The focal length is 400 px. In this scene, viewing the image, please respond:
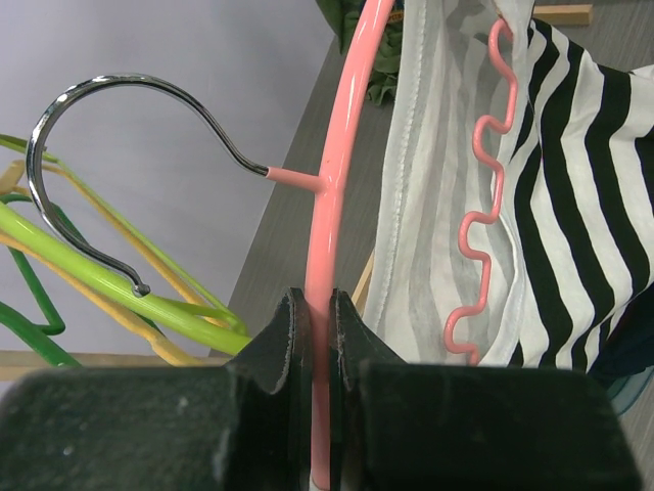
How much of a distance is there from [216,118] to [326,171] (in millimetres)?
627

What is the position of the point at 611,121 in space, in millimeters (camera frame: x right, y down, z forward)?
(212, -94, 296)

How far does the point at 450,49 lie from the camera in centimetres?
19.4

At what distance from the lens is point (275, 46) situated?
2.421 ft

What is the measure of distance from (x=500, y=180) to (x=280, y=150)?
0.646 meters

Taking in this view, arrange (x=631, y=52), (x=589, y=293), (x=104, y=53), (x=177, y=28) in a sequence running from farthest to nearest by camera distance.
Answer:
(x=177, y=28), (x=104, y=53), (x=631, y=52), (x=589, y=293)

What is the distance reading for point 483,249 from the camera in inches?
8.83

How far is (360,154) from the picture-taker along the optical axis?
713mm

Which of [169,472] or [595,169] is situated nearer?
[169,472]

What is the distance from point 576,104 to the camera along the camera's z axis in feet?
0.978

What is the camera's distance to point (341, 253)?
68.7 centimetres

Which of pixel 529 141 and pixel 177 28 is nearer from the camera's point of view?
pixel 529 141

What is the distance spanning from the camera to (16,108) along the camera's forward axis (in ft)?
1.638

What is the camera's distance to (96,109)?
1.839 ft

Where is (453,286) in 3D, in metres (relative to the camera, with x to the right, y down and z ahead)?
(0.066, 0.021, 0.210)

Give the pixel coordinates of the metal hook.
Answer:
(68, 96)

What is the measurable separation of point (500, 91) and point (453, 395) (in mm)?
227

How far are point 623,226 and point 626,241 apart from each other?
0.012 meters
